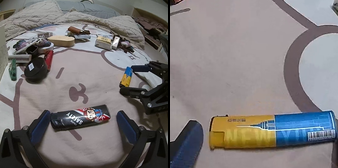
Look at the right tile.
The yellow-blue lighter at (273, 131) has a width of 2 cm.
